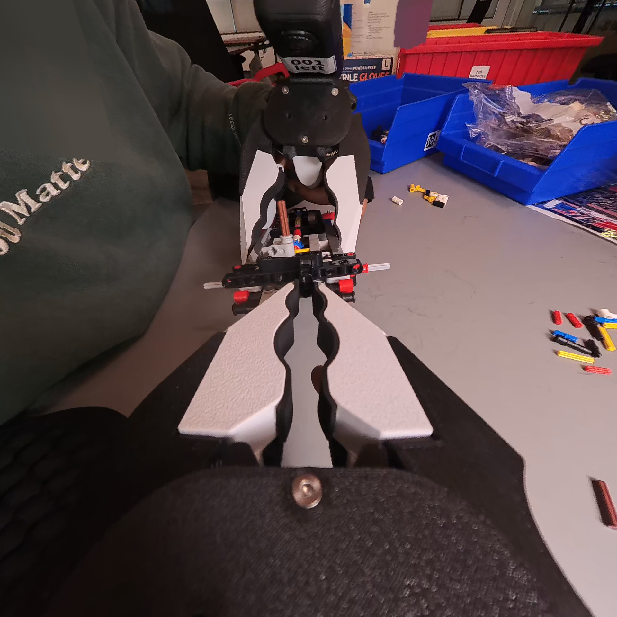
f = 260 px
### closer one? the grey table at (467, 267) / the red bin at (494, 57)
grey table

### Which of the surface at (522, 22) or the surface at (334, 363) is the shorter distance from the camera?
surface at (334, 363)

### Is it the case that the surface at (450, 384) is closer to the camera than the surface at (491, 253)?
yes

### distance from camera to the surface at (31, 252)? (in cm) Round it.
18

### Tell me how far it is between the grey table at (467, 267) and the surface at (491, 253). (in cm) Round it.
5

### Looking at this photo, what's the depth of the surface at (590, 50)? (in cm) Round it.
270

